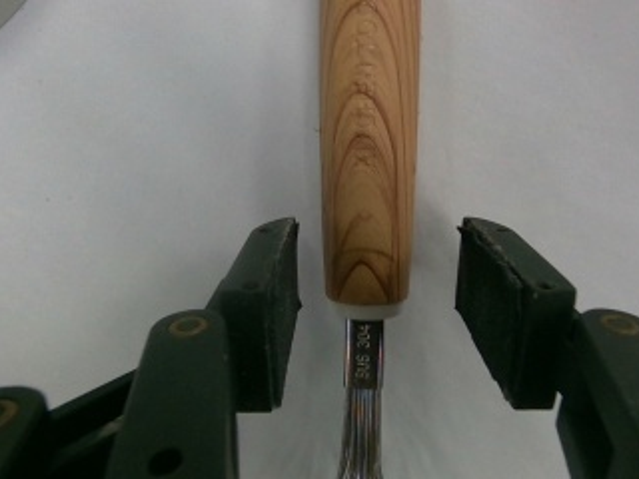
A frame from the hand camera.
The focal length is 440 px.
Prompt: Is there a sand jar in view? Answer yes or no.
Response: no

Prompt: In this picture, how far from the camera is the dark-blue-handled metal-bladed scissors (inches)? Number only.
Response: no dark-blue-handled metal-bladed scissors in view

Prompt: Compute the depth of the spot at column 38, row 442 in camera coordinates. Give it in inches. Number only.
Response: 2.1

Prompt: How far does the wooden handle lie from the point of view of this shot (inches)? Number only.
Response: 3.7

